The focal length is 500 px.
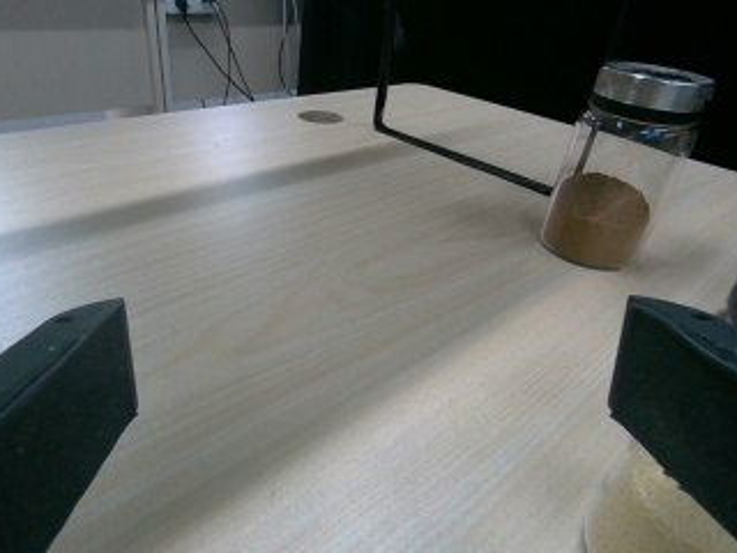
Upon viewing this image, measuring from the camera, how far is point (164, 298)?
0.234 m

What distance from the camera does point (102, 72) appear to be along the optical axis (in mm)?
1435

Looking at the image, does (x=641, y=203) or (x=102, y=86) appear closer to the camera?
(x=641, y=203)

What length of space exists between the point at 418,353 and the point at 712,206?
33.9cm

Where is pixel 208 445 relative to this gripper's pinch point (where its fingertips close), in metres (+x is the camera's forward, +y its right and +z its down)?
(0.055, -0.057, 0.052)

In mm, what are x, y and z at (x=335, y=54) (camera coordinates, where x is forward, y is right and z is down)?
(1523, -105, -682)

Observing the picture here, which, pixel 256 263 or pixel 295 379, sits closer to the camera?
pixel 295 379

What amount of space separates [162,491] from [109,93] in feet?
5.387

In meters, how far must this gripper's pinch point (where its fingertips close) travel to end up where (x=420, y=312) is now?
0.140

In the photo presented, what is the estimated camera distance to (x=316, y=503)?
15.6 cm

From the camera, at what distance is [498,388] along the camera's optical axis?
212 millimetres

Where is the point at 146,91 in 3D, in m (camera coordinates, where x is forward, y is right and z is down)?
(1.547, -0.716, -0.597)

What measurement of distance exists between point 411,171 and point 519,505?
0.303 metres

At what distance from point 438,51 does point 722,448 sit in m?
1.295

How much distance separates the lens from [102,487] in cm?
14.9

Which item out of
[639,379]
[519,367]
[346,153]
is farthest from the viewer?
[346,153]

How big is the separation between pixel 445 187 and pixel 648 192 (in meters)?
0.150

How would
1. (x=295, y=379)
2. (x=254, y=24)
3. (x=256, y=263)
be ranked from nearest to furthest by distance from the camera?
(x=295, y=379) < (x=256, y=263) < (x=254, y=24)

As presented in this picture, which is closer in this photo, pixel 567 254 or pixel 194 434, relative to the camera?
pixel 194 434

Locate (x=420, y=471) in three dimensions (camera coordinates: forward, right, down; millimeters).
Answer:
(171, 17, 66)

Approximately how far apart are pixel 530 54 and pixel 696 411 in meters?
1.139

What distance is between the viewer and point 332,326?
0.762ft

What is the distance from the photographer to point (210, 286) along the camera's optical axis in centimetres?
24.6

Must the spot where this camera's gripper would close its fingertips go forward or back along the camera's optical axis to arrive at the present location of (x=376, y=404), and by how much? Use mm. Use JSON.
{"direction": "forward", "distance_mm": 82}

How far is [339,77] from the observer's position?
5.025 feet

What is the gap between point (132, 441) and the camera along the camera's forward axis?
16.4 cm

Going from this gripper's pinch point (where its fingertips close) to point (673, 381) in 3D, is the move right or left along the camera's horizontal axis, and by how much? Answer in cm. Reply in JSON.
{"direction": "right", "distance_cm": 4.5}
